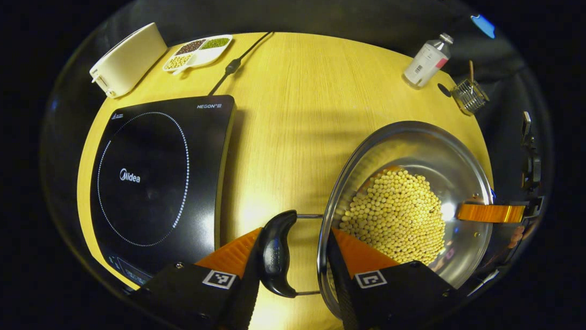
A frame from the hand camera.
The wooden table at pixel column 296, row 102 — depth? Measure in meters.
0.236 m.
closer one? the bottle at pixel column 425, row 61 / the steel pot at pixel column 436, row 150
The steel pot.
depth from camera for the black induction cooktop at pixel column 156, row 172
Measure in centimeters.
15.4 cm.
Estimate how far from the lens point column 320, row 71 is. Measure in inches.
10.3 in.
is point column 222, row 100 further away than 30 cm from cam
Nope.
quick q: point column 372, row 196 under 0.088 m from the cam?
Nope.
